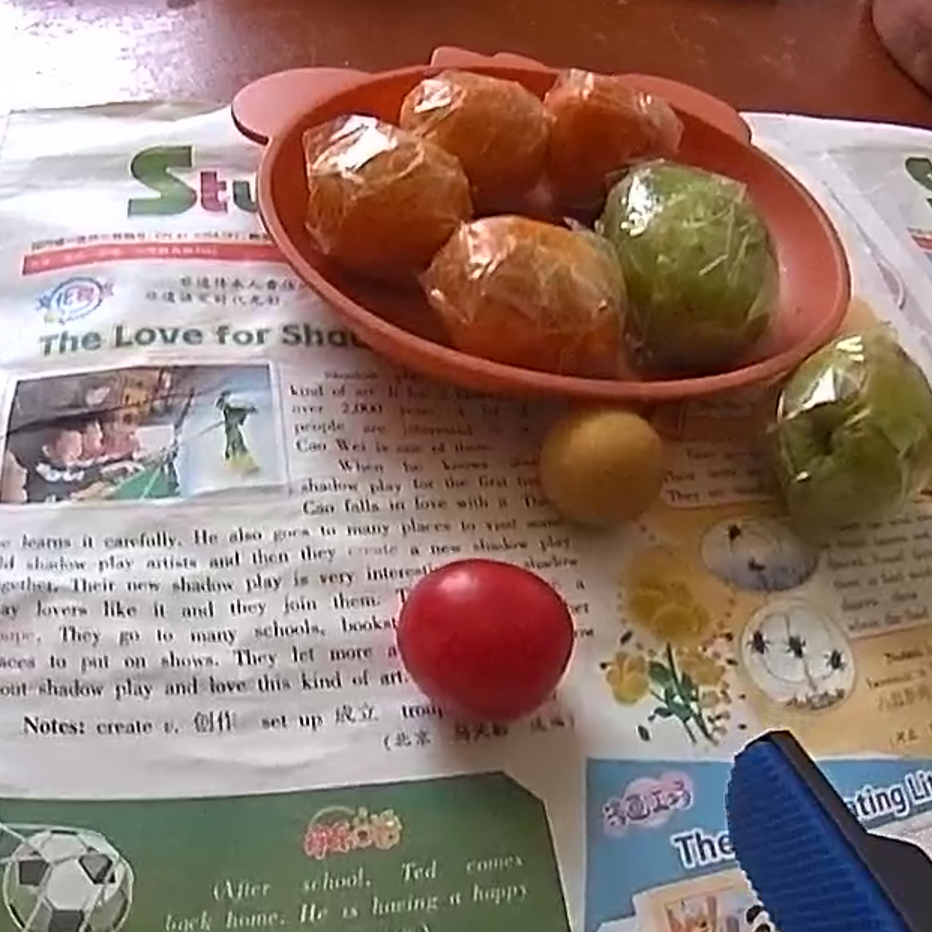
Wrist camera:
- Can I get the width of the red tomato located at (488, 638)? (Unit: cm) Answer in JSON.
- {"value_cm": 3.0}
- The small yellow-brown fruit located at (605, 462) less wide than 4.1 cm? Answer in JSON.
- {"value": true}
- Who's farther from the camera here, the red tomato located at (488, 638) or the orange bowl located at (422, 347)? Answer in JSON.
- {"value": "orange bowl"}
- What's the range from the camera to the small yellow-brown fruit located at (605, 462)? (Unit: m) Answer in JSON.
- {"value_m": 0.179}
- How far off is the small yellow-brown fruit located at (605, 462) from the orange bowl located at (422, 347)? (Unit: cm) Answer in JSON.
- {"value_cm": 4.3}
